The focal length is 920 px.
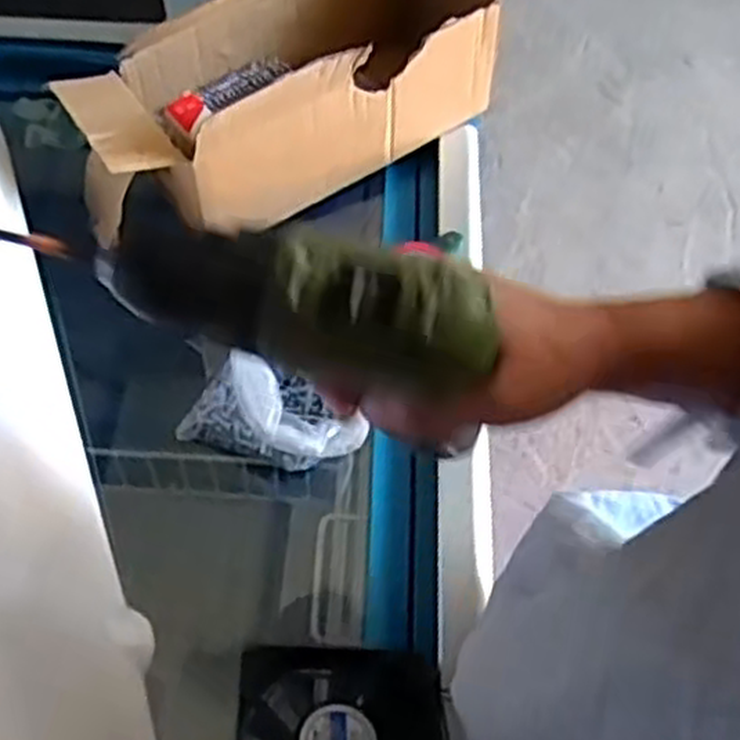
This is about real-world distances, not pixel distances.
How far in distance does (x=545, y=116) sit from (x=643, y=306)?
62.90 inches

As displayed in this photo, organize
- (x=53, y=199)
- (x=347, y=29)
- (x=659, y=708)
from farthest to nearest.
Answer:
(x=53, y=199), (x=347, y=29), (x=659, y=708)

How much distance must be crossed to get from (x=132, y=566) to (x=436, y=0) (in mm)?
597

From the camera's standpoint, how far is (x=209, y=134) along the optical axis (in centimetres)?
63.3

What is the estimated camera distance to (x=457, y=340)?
12.24 inches

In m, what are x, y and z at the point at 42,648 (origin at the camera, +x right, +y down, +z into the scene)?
(-0.169, 0.142, 0.477)

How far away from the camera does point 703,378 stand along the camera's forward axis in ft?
1.349

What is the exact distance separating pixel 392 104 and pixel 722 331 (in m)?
0.418

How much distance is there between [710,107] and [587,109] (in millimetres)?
273

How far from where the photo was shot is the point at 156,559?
0.903 meters

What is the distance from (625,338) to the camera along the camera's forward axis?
1.302 ft

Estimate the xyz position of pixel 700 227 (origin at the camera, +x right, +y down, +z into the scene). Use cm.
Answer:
(67.7, -29.4, 189.9)

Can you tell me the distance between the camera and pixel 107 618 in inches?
20.50

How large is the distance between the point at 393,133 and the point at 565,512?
0.389 meters

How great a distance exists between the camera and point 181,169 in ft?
2.171

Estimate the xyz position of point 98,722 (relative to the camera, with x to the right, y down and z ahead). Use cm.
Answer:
(-13.7, 17.7, 47.1)

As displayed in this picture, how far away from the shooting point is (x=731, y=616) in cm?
28.4

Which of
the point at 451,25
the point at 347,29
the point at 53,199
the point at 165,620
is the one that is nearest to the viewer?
the point at 451,25

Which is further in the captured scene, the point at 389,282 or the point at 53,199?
the point at 53,199

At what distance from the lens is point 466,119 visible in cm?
82.7

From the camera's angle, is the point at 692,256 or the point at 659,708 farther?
the point at 692,256

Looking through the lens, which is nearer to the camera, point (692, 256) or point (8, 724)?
point (8, 724)

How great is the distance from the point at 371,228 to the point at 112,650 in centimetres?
48.4
